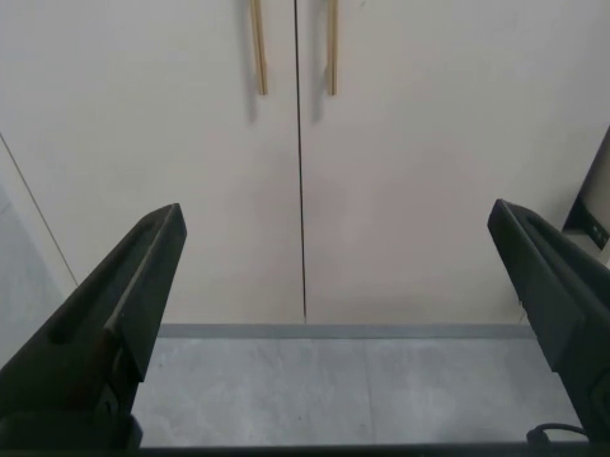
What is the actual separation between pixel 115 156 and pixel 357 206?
34.4 cm

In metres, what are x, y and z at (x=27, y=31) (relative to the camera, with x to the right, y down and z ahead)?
(-0.316, -0.225, 0.471)

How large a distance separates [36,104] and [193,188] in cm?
21.8

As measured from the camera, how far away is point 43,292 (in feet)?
2.21

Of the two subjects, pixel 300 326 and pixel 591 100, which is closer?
pixel 591 100

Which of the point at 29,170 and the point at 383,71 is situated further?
the point at 29,170

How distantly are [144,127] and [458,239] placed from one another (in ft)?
1.58

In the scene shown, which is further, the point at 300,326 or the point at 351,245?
the point at 300,326

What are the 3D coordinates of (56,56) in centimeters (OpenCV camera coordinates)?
(-29.2, -20.2, 48.7)

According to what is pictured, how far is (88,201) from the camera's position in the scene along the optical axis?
612 millimetres

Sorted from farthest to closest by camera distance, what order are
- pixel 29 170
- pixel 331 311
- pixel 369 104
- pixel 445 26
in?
1. pixel 331 311
2. pixel 29 170
3. pixel 369 104
4. pixel 445 26

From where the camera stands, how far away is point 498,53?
47.3 cm

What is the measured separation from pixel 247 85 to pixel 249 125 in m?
0.05

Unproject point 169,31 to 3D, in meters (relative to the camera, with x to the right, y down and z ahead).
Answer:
(-0.152, -0.222, 0.465)

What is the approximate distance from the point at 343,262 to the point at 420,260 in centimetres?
12.4

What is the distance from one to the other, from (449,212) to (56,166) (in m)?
0.56

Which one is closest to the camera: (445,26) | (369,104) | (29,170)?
(445,26)

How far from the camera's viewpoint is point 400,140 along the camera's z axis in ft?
1.78

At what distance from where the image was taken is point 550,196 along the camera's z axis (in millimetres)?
591

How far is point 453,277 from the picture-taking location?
69.4cm

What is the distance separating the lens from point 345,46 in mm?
471

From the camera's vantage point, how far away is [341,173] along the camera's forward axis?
0.57 meters

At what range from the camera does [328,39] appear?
450 millimetres
